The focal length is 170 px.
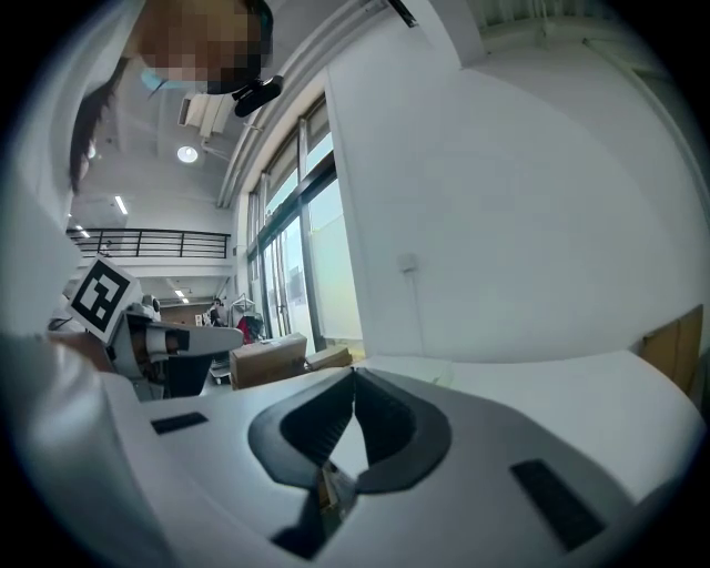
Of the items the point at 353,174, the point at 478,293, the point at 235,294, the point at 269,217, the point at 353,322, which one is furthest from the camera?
the point at 235,294

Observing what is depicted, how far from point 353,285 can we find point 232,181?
540.7 cm

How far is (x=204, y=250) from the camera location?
4025 millimetres

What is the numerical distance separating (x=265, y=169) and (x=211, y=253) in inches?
119.86

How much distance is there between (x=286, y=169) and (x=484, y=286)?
3778 millimetres

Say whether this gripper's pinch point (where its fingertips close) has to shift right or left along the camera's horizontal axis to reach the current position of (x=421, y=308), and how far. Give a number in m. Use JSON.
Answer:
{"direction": "right", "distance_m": 0.326}

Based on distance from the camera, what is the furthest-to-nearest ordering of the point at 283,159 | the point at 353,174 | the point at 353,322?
the point at 283,159 → the point at 353,322 → the point at 353,174

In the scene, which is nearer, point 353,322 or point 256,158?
point 353,322

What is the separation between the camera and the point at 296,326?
90.44 inches

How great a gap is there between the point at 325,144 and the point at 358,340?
8.675 ft

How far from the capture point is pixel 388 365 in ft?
2.390

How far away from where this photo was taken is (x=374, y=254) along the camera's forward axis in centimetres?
99.0

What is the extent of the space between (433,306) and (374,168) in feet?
3.085

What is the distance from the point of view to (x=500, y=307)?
0.564 meters

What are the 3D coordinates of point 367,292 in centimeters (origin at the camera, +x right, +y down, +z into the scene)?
(6.1, 5.0, 101.2)

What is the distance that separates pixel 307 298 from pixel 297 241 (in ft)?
2.879

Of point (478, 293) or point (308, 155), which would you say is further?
point (308, 155)

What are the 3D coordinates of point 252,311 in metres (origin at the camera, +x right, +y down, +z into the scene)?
(-2.006, 0.513, 2.844)

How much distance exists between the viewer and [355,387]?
0.098 metres

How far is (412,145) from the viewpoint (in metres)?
0.788

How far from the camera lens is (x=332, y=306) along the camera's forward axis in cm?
181.1

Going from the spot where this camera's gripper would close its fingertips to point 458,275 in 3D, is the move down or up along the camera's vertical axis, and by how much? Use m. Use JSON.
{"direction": "up", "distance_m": 0.092}

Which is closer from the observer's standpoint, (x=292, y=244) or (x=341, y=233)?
(x=341, y=233)

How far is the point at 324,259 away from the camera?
73.92 inches

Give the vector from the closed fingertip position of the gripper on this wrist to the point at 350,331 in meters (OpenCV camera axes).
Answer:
(-0.071, 0.421, 1.537)

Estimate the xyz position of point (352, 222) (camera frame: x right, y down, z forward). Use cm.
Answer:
(-3.8, -42.0, 108.9)

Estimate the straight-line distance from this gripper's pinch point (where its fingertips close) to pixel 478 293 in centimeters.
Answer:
74.3
